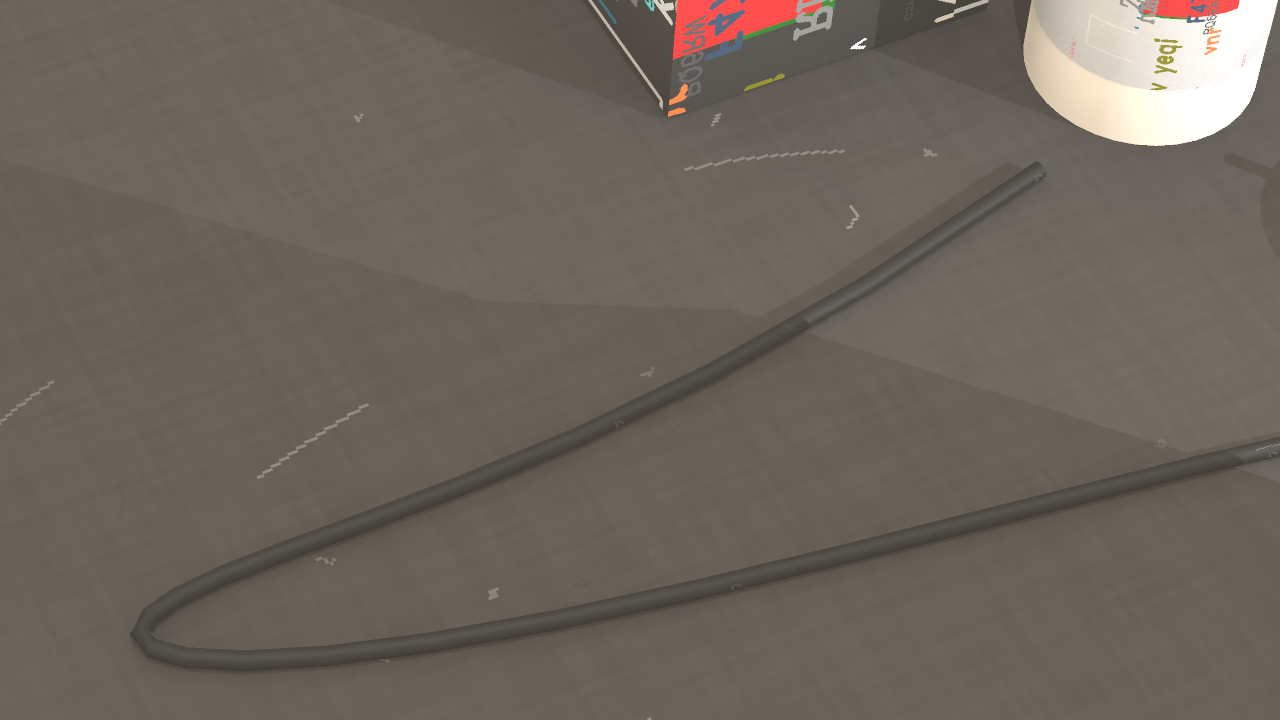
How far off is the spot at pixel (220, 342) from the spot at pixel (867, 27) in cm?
14.2 centimeters
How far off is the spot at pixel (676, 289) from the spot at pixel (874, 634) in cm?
8.3 centimeters
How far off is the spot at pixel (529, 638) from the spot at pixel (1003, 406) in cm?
10.0 centimeters
